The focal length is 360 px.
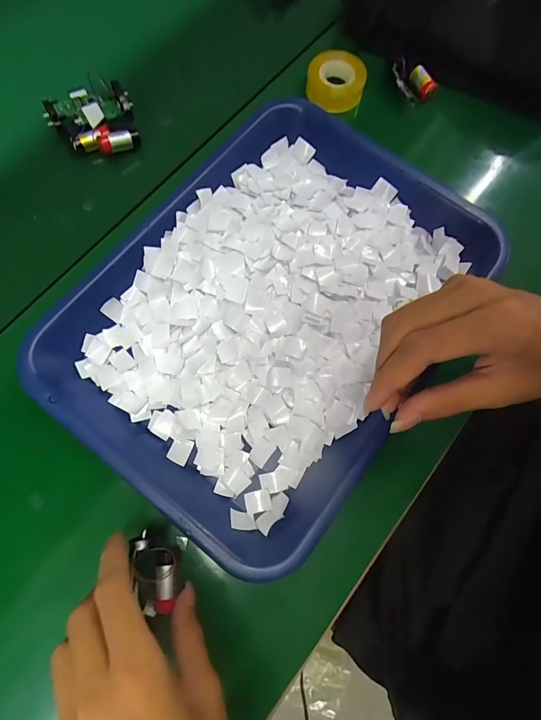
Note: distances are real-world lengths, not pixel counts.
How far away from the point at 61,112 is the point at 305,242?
0.258 meters

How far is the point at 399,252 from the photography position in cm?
30.8

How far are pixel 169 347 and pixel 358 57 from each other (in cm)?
34.4

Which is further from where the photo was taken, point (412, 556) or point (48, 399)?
point (412, 556)

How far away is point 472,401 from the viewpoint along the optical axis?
196mm

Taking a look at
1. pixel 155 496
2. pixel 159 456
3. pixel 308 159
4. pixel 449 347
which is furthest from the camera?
pixel 308 159

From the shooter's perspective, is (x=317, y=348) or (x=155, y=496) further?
(x=317, y=348)

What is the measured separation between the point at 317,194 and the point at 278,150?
0.063 metres

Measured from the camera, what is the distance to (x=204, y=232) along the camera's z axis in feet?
0.957

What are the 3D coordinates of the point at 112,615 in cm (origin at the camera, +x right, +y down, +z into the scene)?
(-8.1, 13.1, 18.3)

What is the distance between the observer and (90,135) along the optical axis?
32.6 centimetres

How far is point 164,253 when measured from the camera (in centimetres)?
29.0

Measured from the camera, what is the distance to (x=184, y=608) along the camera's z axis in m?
0.228

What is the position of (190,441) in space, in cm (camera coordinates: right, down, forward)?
(-6.2, 6.3, 27.4)

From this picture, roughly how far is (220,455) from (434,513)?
0.208 metres

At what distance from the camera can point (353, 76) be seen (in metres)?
0.345

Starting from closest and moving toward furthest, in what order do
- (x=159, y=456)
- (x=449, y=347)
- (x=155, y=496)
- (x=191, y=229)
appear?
(x=449, y=347) < (x=155, y=496) < (x=159, y=456) < (x=191, y=229)

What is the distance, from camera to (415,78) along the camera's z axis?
1.188 ft

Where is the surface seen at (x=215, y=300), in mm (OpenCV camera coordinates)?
(-45, -48, 287)

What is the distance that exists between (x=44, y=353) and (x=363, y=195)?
0.971ft

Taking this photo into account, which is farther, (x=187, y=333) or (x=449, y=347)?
(x=187, y=333)

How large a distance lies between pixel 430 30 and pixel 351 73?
0.446 feet

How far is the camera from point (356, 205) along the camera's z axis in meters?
0.319
